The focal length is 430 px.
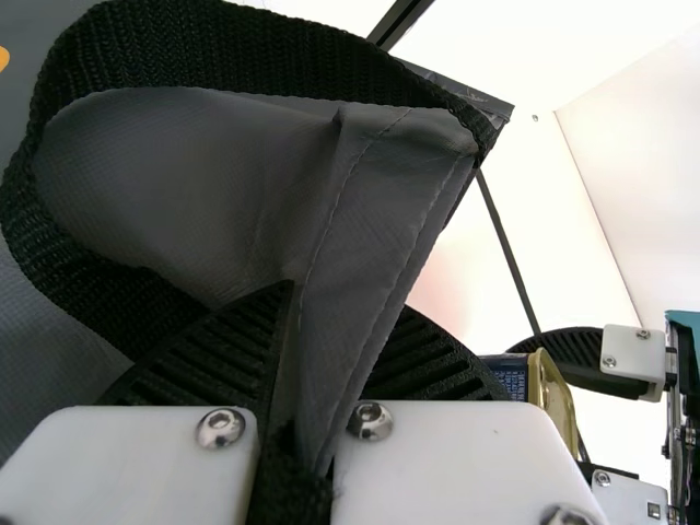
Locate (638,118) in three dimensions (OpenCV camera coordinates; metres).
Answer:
(0.475, -0.226, 0.696)

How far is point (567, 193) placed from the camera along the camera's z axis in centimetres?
72.2

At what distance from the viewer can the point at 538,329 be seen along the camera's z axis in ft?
1.829

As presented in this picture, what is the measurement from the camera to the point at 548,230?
0.647 meters

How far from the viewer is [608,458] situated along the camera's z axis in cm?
55.6

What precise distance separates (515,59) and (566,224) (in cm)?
27.5

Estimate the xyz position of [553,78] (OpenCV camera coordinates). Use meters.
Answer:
(0.315, -0.274, 0.653)

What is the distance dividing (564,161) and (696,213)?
0.211m

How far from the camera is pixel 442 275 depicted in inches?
19.09

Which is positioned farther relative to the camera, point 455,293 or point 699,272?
point 699,272

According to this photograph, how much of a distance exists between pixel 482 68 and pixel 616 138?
32.9 cm

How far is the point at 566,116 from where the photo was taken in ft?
2.555

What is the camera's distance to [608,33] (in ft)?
1.862

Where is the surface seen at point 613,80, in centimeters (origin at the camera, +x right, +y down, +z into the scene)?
(44.6, -29.7, 71.5)

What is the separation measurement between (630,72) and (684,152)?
0.516 feet

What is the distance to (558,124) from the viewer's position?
0.786 meters

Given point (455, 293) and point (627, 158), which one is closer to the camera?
point (455, 293)

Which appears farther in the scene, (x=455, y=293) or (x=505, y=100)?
(x=505, y=100)

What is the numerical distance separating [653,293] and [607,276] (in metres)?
0.089

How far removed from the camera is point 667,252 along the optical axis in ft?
2.277

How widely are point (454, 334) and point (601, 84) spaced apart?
1.841 feet
